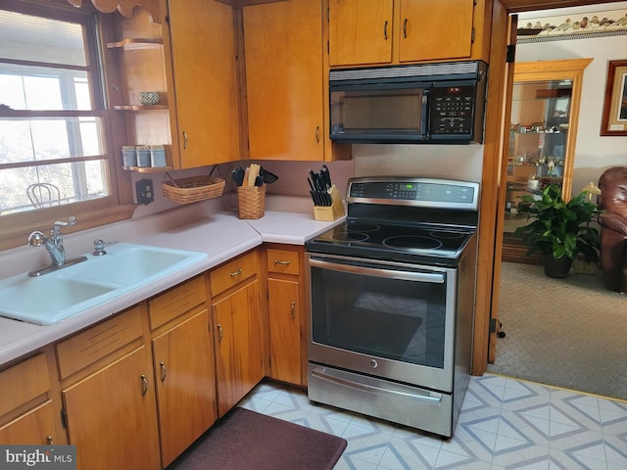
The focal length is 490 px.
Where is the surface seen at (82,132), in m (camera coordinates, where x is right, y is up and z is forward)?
(-1.04, 0.46, 2.19)

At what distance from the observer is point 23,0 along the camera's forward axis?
6.19 ft

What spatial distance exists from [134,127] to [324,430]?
171 cm

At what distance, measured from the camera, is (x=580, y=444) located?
218 centimetres

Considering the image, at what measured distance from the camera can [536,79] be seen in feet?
15.1

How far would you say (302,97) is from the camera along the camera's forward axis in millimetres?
2566

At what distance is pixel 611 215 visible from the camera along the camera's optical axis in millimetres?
4039

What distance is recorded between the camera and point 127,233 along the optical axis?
235 centimetres

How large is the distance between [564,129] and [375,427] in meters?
3.64

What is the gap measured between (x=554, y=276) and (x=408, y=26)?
3.03 metres

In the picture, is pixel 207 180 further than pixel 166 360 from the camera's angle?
Yes

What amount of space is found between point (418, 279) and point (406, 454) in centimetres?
79

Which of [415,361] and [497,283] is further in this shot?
[497,283]

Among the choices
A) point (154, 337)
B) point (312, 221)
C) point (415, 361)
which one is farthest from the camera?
point (312, 221)

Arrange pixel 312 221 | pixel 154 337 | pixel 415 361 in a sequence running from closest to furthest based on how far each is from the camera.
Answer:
pixel 154 337, pixel 415 361, pixel 312 221

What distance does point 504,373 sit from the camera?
2.79 meters

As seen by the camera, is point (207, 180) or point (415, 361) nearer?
point (415, 361)

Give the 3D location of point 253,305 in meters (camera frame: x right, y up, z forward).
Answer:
(-0.31, -0.35, 2.47)

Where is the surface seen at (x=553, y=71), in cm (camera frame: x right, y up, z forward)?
(224, 152, 456)

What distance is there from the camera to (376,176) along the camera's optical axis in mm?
2721

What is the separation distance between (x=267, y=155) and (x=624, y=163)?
147 inches

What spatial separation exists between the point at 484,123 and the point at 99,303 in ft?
6.42

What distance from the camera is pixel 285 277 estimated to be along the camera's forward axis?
2473 millimetres
